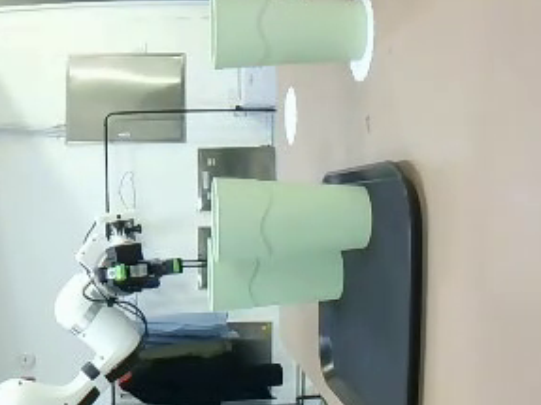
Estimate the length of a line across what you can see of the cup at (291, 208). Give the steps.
Real size ≈ 7.1 cm
Edge pixels: (291, 183), (291, 255)
Size in the image = 255 - 183 = 72 px
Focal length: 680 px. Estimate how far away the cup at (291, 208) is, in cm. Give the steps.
Distance = focal length · real size / size in the image = 680 · 7.1 / 72 = 67.1 cm
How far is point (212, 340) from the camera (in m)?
4.405
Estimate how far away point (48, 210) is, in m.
4.344
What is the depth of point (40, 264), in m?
4.386
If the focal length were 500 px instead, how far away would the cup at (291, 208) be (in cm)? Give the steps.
Distance = focal length · real size / size in the image = 500 · 7.1 / 72 = 49.3 cm
